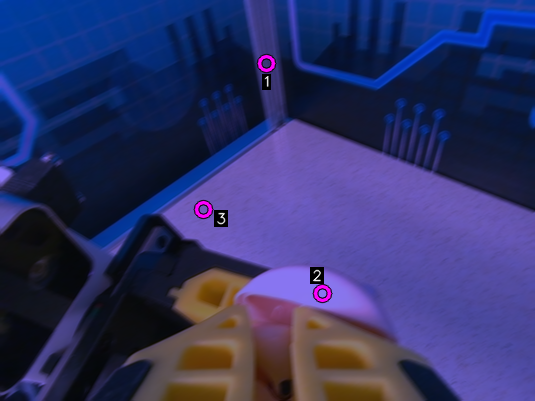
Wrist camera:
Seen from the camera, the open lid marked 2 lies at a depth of 9.2 cm.
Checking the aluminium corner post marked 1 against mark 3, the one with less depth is mark 3.
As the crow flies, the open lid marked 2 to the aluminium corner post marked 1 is 78.8 cm.
